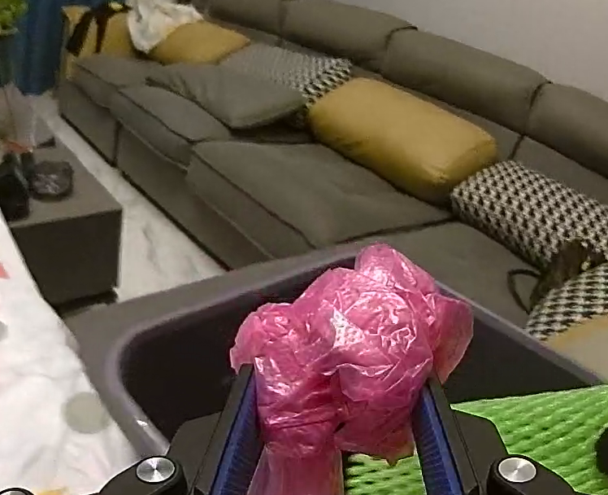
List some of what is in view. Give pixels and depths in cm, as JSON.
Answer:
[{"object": "grey sofa", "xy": [290, 193], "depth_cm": 132.0}, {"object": "dark grey trash bin", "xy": [149, 341], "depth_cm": 25.0}, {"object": "crumpled pink plastic bag", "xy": [345, 357], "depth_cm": 10.2}, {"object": "low dark table", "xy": [52, 211], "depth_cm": 89.2}]

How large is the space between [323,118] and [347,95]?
12.1 cm

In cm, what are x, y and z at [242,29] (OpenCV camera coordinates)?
(-33.7, -114.9, 244.0)

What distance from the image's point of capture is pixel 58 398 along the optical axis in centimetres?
25.3

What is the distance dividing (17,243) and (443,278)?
890 millimetres

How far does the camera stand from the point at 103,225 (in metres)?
0.96

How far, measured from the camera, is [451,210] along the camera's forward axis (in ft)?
4.88

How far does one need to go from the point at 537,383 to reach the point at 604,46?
1.69 m

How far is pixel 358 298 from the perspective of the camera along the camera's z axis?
0.11 metres

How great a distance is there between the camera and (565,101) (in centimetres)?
144.9

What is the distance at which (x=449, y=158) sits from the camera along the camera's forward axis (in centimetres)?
146.5

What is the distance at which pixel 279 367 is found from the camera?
107 mm

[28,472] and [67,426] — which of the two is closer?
[28,472]

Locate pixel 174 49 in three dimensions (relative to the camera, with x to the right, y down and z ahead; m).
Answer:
(-0.643, -0.964, 2.234)

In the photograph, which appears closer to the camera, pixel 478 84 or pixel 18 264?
pixel 18 264

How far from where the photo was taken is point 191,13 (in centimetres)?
236.9

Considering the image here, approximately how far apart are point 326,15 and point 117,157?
3.652 feet
